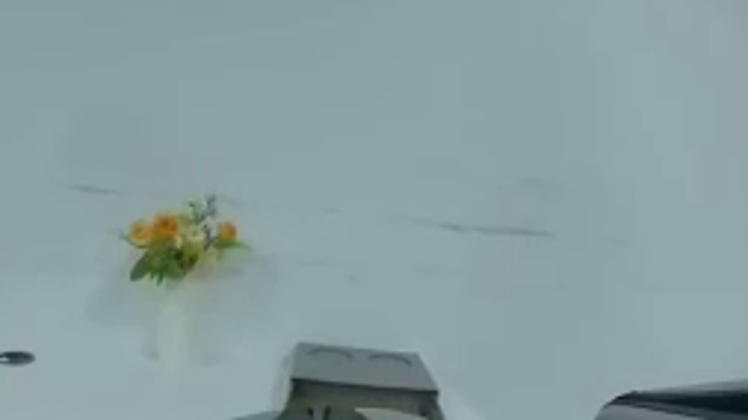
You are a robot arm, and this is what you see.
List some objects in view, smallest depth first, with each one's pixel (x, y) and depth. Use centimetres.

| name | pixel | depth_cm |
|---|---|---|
| orange flower bouquet | [170, 244] | 66.4 |
| white vase | [172, 344] | 74.5 |

